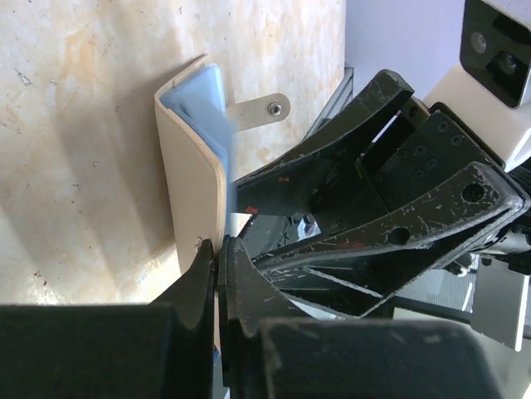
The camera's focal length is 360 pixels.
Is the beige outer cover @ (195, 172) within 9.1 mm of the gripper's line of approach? No
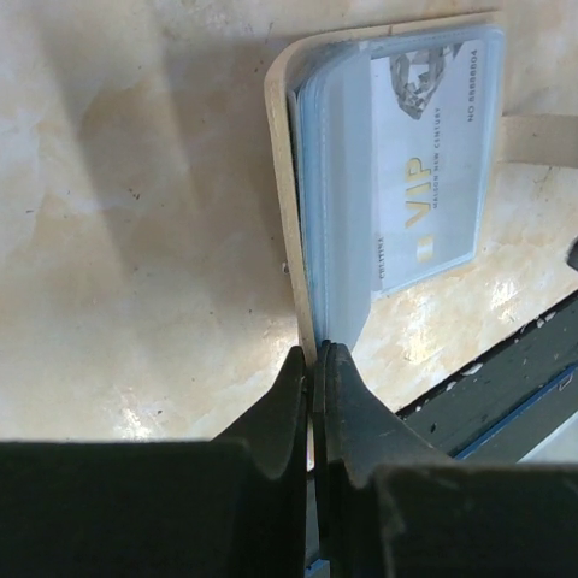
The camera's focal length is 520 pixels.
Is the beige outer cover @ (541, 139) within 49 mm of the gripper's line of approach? No
